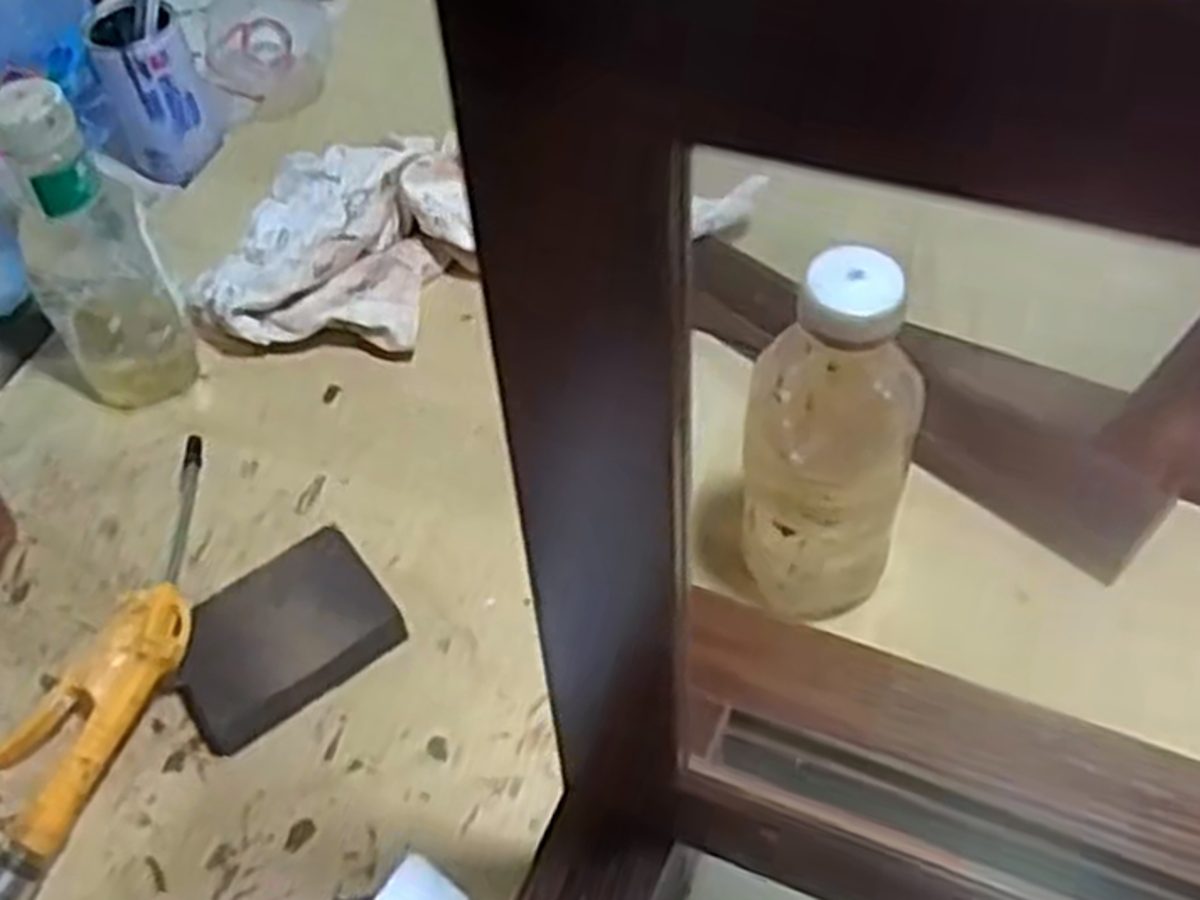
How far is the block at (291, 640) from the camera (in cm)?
58.2
